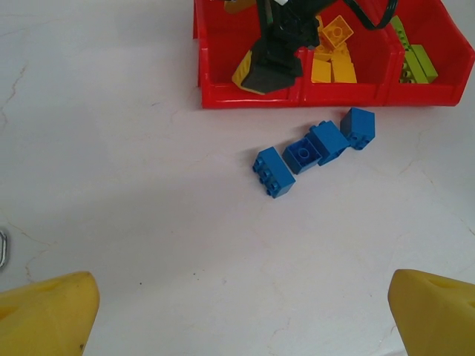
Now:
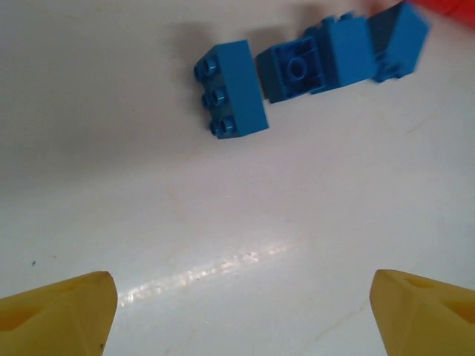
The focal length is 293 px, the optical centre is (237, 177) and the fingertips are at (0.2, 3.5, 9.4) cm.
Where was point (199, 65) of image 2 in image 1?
[255, 164]
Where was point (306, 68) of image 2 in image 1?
[308, 152]
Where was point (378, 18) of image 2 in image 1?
[344, 119]
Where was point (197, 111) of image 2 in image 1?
[259, 187]
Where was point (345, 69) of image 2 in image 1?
[330, 146]
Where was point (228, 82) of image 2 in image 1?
[270, 166]
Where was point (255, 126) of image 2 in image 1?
[289, 181]
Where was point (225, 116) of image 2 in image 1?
[272, 181]
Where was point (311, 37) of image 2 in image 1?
[306, 137]
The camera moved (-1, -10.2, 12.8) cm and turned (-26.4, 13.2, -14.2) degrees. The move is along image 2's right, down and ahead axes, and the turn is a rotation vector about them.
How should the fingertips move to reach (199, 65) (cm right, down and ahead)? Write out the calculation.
Match in image 1: (255, 164)
Lens distortion: small
Corrected for the turn = (255, 164) rotated by (26.4, -13.2, 14.2) degrees = (206, 12)
Parallax in y = 12 - 65 = -53 px
Pixels from centre = 12 - 177 = -165 px
Depth = (focal length * move down - pixels from centre * move ahead) / parallax = (293 * (-10.2) - (-165) * 12.8) / (-53) = (-2988.6 - (-2112)) / (-53) = -876.6 / (-53) = 16.5 cm
Right of the camera = (x - centre x) * depth / focal length = (199 - 237) * 16.5 / 293 = -2.1 cm
Down from the camera = (y - centre y) * depth / focal length = (65 - 177) * 16.5 / 293 = -6.3 cm
Offset = (right, down, depth) - fingertips = (-2.1, -6.3, 16.5) - (0.2, 3.5, 9.4) = (-2.3, -9.8, 7.1) cm
Between the fingers? no
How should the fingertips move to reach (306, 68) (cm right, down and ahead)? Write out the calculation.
Match in image 1: (308, 152)
Lens distortion: small
Corrected for the turn = (308, 152) rotated by (26.4, -13.2, 14.2) degrees = (266, 17)
Parallax in y = 17 - 68 = -51 px
Pixels from centre = 17 - 177 = -160 px
Depth = (focal length * move down - pixels from centre * move ahead) / parallax = (293 * (-10.2) - (-160) * 12.8) / (-51) = (-2988.6 - (-2048)) / (-51) = -940.6 / (-51) = 18.4 cm
Right of the camera = (x - centre x) * depth / focal length = (306 - 237) * 18.4 / 293 = 4.3 cm
Down from the camera = (y - centre y) * depth / focal length = (68 - 177) * 18.4 / 293 = -6.8 cm
Offset = (right, down, depth) - fingertips = (4.3, -6.8, 18.4) - (0.2, 3.5, 9.4) = (4.1, -10.3, 9.0) cm
Between the fingers? no
